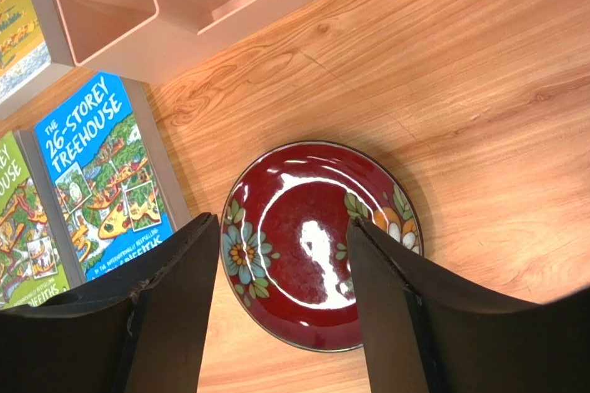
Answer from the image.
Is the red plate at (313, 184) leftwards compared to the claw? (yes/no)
No.
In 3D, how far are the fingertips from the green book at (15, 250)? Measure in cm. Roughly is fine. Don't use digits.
Forty centimetres.
